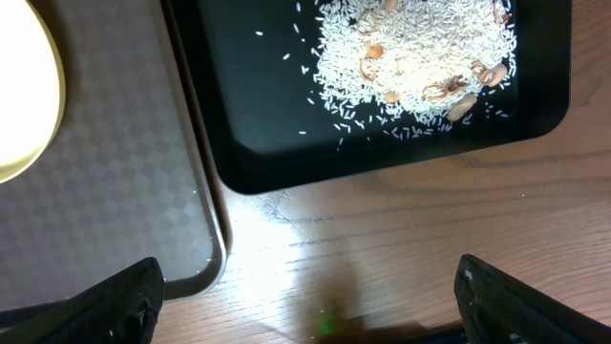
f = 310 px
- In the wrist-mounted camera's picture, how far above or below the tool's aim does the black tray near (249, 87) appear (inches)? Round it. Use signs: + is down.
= -1
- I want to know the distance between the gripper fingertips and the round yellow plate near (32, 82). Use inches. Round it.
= 11
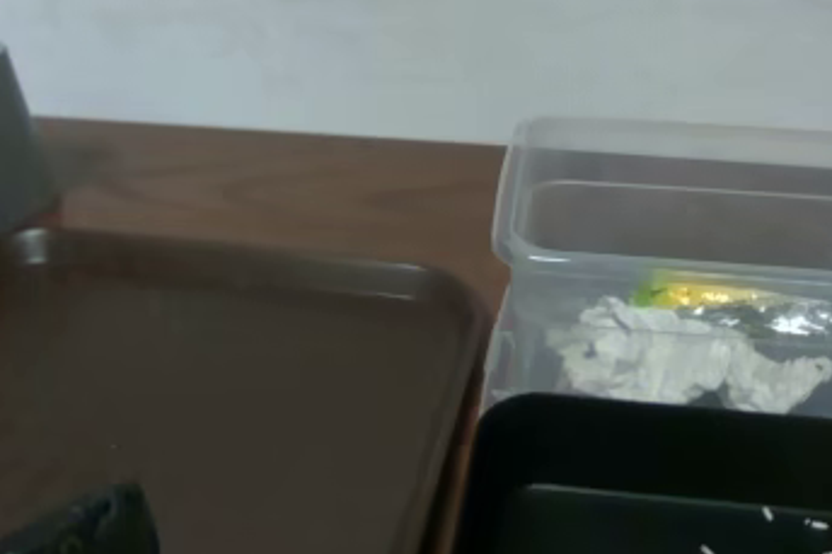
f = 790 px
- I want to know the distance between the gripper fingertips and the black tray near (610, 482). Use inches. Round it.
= 9
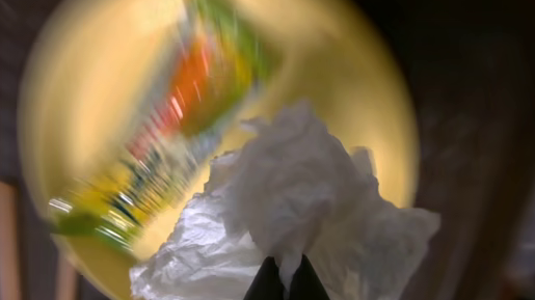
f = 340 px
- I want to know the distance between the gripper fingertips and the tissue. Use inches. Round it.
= 1
